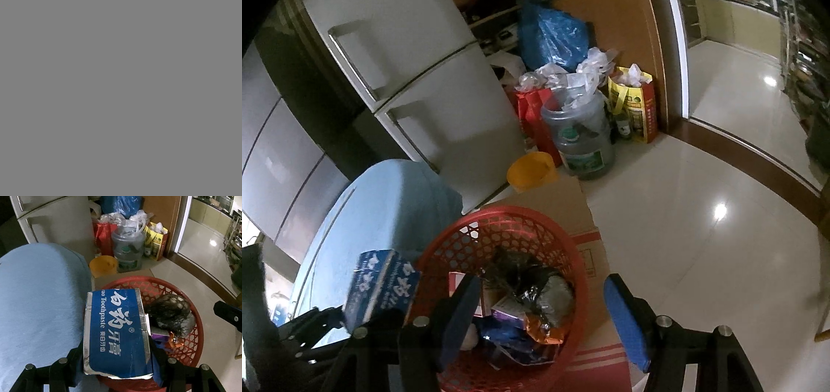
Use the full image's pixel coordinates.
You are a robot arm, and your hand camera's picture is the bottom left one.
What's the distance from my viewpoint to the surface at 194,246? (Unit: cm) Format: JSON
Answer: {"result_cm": 146.2}
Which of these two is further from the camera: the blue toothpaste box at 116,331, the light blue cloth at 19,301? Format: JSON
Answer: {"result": "light blue cloth"}
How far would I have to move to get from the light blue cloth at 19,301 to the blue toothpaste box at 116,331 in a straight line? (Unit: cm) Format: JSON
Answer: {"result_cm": 22.0}
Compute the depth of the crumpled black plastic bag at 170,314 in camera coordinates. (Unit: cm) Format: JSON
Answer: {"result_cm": 20.3}
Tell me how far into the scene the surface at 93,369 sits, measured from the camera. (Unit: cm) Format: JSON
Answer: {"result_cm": 7.3}
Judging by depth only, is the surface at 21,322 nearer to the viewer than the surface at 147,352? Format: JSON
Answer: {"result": false}
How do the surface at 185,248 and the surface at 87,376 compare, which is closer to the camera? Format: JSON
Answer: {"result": "surface at 87,376"}
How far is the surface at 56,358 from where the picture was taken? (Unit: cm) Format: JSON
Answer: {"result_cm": 12.0}
